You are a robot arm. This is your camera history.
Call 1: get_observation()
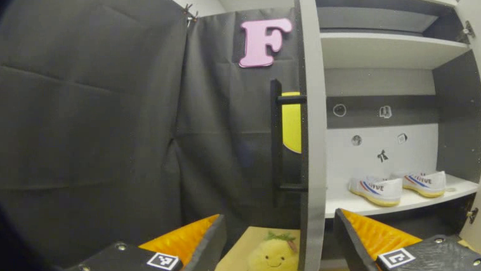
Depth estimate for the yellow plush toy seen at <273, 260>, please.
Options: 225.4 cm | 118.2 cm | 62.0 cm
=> 62.0 cm
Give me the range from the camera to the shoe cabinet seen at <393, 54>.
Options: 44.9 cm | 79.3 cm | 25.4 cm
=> 44.9 cm
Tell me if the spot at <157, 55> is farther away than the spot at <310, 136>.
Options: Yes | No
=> Yes
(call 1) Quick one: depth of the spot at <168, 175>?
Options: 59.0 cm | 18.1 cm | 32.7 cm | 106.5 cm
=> 106.5 cm
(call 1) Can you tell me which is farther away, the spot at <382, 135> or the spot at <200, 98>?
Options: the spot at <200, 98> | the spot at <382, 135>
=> the spot at <200, 98>
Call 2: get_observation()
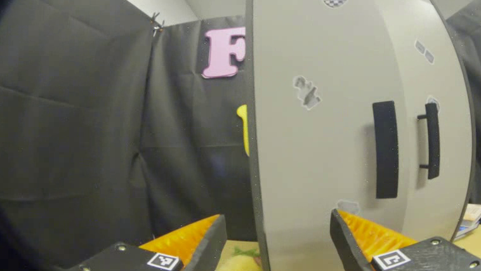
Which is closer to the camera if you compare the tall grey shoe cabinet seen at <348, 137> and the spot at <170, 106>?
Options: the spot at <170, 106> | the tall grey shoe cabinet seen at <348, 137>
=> the tall grey shoe cabinet seen at <348, 137>
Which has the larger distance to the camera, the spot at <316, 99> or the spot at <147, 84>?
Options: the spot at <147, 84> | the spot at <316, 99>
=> the spot at <147, 84>
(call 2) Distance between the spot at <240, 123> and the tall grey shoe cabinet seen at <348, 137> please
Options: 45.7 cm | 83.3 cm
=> 83.3 cm
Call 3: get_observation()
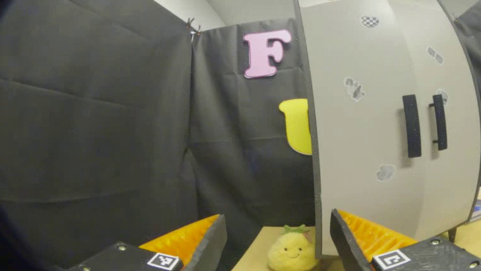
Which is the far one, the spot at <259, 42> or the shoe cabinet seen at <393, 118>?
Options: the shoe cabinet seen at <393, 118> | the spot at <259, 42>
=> the spot at <259, 42>
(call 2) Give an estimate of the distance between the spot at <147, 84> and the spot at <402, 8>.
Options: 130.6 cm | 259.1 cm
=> 130.6 cm
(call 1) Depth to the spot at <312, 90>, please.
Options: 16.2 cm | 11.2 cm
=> 16.2 cm
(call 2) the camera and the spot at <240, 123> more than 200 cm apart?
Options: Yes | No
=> No
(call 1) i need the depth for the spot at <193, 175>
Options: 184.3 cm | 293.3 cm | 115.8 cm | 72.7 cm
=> 115.8 cm
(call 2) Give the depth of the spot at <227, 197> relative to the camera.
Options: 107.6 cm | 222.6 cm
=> 107.6 cm
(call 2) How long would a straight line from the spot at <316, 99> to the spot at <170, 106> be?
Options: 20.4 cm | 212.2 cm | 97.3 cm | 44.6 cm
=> 97.3 cm
